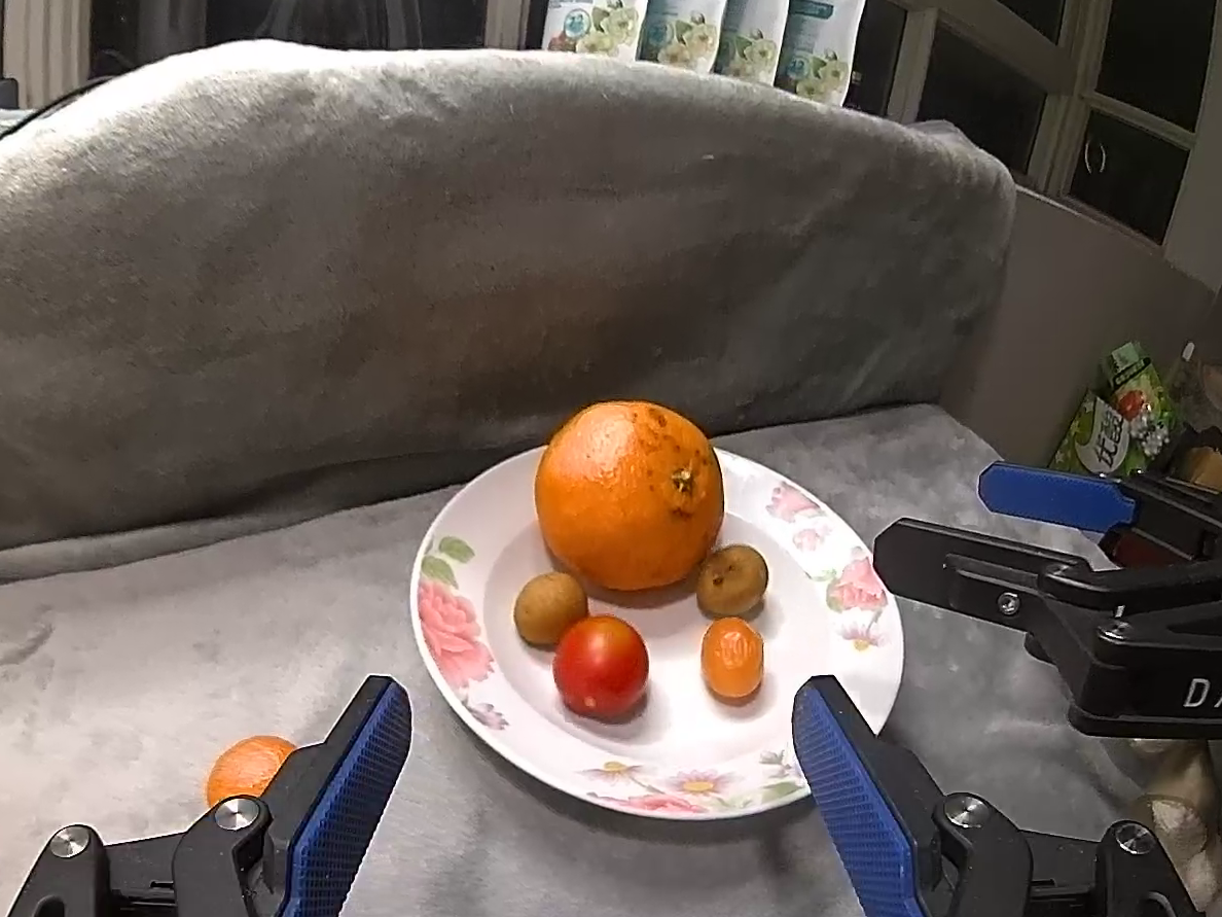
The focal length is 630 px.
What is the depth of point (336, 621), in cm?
22.6
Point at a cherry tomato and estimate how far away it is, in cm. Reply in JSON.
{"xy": [600, 665], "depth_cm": 19.7}
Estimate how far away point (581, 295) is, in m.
0.26
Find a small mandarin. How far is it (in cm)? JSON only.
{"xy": [250, 767], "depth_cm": 14.8}
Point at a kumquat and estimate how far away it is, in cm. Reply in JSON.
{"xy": [732, 656], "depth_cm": 21.2}
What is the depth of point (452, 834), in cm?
17.3
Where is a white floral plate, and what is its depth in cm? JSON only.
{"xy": [860, 656], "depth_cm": 21.3}
